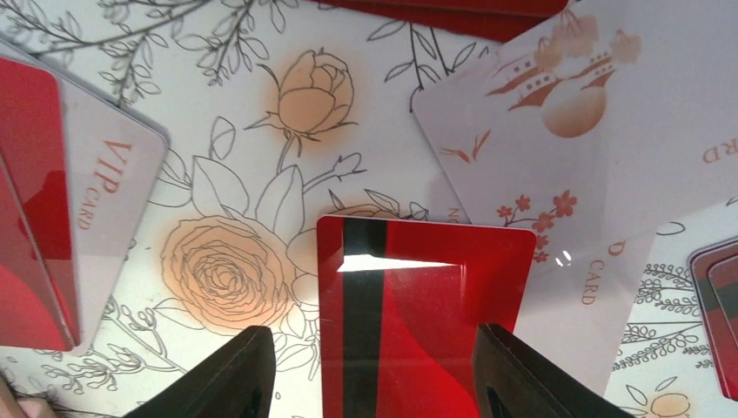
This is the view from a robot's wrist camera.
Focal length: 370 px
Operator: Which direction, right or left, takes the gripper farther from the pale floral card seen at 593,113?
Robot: Left
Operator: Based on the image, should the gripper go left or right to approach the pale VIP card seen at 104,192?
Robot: Left
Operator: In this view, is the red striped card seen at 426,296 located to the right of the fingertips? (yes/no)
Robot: Yes
